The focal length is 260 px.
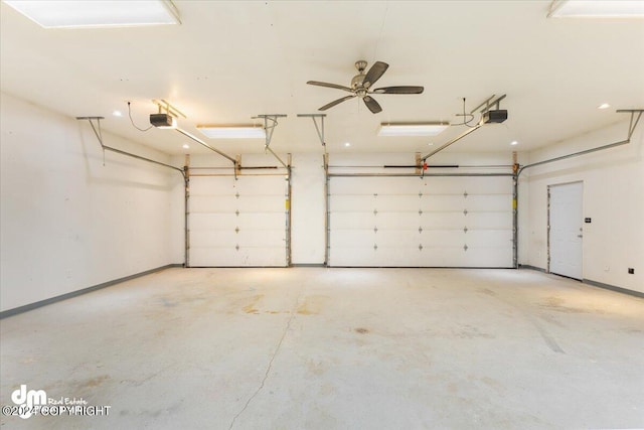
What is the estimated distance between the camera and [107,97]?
3693 millimetres

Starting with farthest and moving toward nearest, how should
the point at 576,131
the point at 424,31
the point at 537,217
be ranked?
the point at 537,217, the point at 576,131, the point at 424,31

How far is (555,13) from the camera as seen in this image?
2.13 metres

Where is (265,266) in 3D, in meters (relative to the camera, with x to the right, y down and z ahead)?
(-1.58, 1.43, 7.18)

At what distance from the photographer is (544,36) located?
2.46 metres

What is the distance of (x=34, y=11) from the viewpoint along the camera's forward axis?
2.10 m

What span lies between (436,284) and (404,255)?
1744 mm

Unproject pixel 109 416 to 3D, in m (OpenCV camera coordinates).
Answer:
(-1.50, 1.42, 1.82)

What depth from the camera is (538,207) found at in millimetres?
6578

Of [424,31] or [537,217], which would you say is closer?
[424,31]

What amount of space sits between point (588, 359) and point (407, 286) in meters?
2.81

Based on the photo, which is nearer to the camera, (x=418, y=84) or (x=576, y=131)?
(x=418, y=84)

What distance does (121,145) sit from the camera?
218 inches

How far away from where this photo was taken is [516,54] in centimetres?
274

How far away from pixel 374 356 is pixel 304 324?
1073 millimetres

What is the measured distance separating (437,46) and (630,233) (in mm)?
5080

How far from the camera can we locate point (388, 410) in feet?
6.11

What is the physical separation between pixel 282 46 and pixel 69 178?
14.7ft

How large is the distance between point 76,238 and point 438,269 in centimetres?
782

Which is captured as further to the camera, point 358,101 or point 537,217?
point 537,217

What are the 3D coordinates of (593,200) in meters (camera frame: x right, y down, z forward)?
(5.44, -0.28, 5.18)

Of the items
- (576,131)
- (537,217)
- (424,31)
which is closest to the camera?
(424,31)

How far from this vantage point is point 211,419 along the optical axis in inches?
70.0
